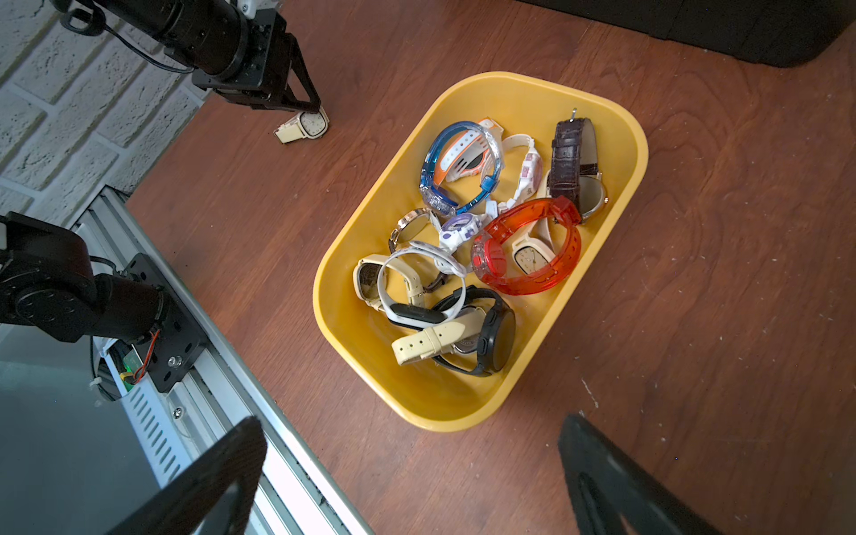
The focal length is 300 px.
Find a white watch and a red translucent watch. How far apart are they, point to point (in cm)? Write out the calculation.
White watch: pixel (307, 125), depth ≈ 37.9 cm
Red translucent watch: pixel (488, 255), depth ≈ 22.7 cm
Difference in the image plane ≈ 24.8 cm
Depth difference = 37.9 − 22.7 = 15.2 cm
Straight-line distance = √(difference in the image plane² + depth difference²) = √(24.8² + 15.2²) = 29.1 cm
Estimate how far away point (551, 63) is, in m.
0.314
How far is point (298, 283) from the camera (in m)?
0.324
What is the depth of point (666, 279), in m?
0.222
